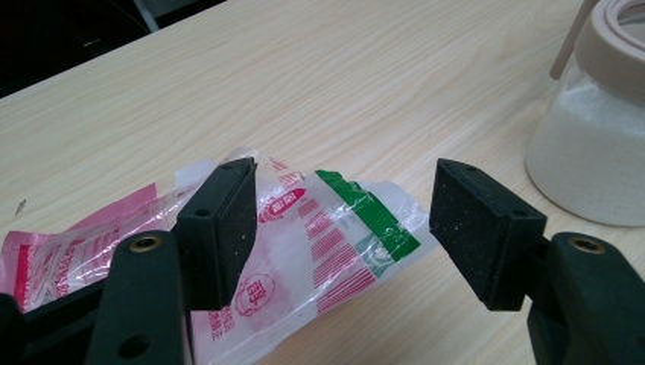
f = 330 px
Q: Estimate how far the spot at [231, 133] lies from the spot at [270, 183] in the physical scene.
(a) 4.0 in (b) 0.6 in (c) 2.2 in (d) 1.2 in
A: (a) 4.0 in
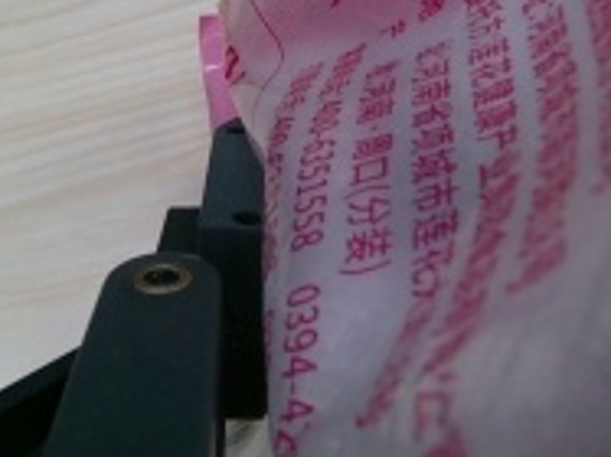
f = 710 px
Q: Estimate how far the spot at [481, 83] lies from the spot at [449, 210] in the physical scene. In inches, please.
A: 0.6 in
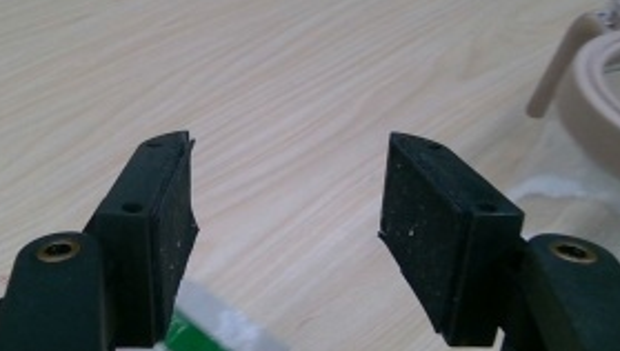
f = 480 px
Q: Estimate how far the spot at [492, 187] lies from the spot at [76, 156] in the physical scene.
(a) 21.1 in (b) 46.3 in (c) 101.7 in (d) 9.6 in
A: (d) 9.6 in
